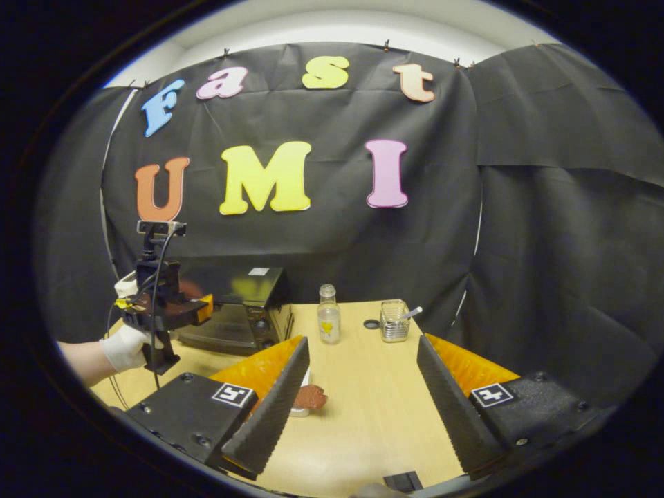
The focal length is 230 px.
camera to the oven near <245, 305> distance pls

446 mm from the camera.

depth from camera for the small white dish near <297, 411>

It's 306 mm away.

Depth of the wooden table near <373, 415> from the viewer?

Looks like 314 mm.

